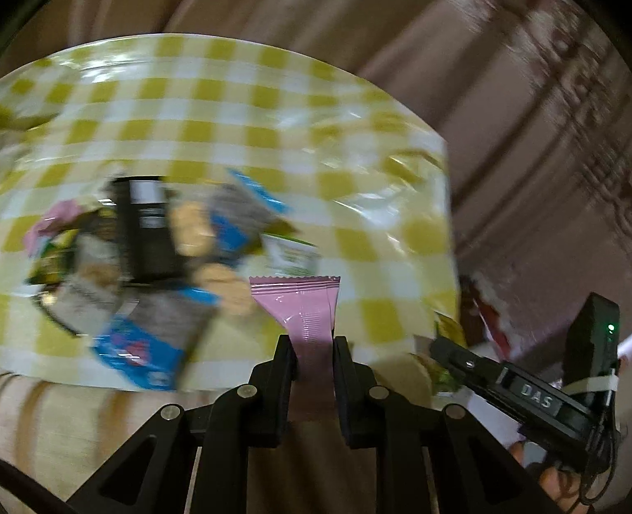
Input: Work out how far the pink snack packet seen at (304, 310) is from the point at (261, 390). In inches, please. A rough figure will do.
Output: Approx. 2 in
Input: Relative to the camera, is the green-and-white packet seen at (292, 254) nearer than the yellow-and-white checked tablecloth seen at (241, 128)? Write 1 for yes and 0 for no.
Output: 1
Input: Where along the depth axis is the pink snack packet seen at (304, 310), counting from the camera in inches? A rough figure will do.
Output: Approx. 5 in
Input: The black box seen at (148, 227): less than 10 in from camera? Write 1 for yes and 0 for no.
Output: 1
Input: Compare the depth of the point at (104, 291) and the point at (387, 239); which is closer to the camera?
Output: The point at (104, 291)
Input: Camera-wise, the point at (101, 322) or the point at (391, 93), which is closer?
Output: The point at (101, 322)
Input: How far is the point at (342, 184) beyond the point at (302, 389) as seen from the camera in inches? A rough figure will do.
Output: Approx. 11 in
